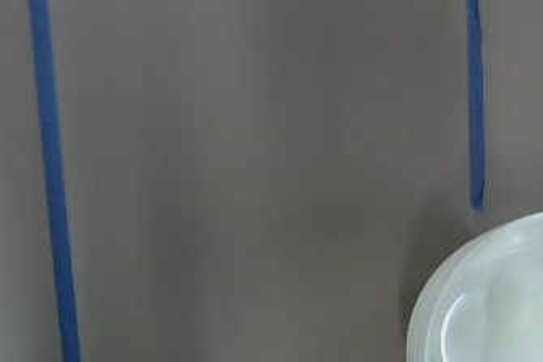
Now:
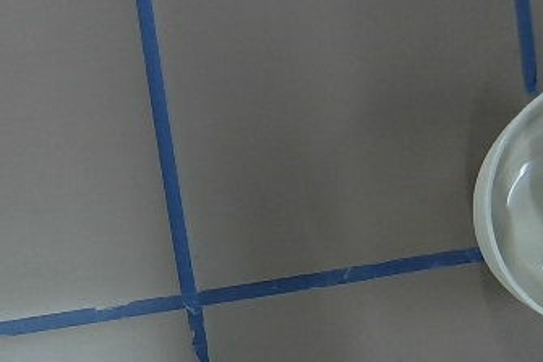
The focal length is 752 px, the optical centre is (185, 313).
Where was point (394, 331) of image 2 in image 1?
out of view
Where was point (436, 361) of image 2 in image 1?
out of view
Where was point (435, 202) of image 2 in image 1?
[363, 319]
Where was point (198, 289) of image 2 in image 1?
out of view
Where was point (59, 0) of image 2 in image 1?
out of view
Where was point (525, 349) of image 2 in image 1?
out of view
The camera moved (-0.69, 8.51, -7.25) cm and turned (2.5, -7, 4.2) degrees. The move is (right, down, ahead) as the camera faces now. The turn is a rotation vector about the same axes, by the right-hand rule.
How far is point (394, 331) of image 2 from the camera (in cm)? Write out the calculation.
Same point in image 1: out of view, so can't triangulate
Depth ≈ 49.6 cm
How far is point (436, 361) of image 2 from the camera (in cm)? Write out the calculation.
Same point in image 1: out of view, so can't triangulate
Depth ≈ 49.9 cm
